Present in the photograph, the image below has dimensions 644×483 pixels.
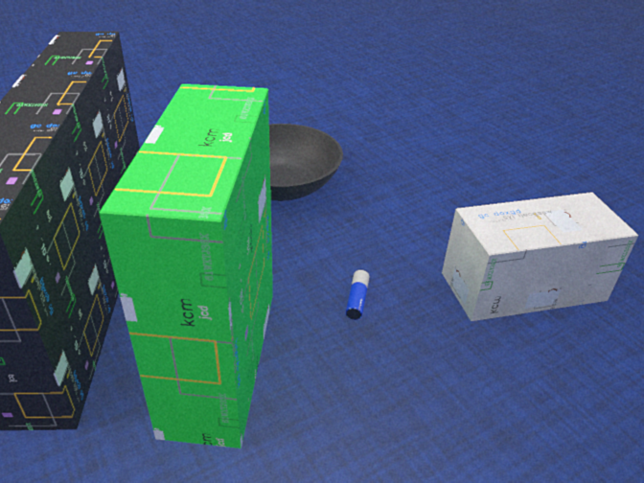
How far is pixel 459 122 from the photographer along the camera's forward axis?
79.9 cm

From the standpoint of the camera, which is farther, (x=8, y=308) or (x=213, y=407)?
(x=213, y=407)

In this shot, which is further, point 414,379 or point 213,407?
point 414,379

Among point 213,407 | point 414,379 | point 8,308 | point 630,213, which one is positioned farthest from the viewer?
point 630,213

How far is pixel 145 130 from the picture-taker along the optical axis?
75.5cm

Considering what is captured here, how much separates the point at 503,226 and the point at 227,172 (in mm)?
268

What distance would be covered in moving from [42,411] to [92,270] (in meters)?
0.109

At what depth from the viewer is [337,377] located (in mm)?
454

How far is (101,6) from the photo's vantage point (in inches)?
45.57

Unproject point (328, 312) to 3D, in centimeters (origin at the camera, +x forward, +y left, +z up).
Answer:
(50.8, -0.5, -6.2)

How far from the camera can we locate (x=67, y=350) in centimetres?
38.9

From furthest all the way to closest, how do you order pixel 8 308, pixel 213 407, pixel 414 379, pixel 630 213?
pixel 630 213
pixel 414 379
pixel 213 407
pixel 8 308

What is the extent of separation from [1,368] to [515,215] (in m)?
0.407

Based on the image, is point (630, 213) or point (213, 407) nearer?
point (213, 407)

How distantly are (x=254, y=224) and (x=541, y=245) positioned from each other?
0.235 metres

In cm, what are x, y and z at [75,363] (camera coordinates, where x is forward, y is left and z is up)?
(40.4, 17.5, -8.6)

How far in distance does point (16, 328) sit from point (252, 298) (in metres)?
0.148

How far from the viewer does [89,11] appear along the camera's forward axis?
1.132 metres

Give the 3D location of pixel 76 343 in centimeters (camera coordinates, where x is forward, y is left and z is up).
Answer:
(40.6, 17.5, -7.3)

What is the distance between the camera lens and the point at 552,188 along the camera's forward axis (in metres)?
0.677

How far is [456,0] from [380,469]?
1.091 metres

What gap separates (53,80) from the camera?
0.436m

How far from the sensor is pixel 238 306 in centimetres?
34.6
